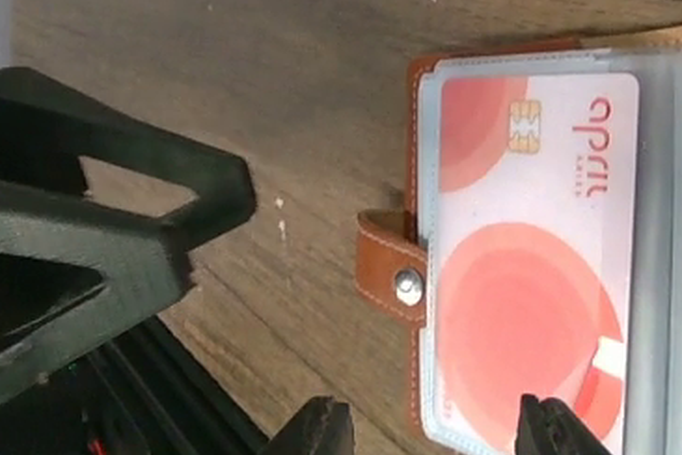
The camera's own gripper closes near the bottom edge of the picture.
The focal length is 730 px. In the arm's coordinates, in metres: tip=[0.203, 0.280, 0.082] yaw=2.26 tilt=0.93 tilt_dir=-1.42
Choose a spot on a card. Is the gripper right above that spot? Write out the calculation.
Card: pixel (535, 165)
Going straight down, the gripper lands at: (677, 363)
Offset right in the picture ≈ -0.033 m
Offset up in the picture ≈ 0.037 m
Picture right, in the arm's axes = (cos(yaw), sin(yaw)) = (cos(2.26), sin(2.26)) = (-0.636, 0.772)
Picture up, in the arm's axes = (-sin(yaw), cos(yaw)) = (-0.772, -0.636)
Move = offset right × picture right + offset up × picture up = -0.033 × (-0.636, 0.772) + 0.037 × (-0.772, -0.636) = (-0.008, -0.049) m
Target = tip + move = (0.203, 0.280) + (-0.008, -0.049) = (0.195, 0.231) m
Length of the move = √((-0.008)² + (-0.049)²) = 0.050 m
Lined up (within 0.02 m)? 0.050 ≥ 0.02, so no
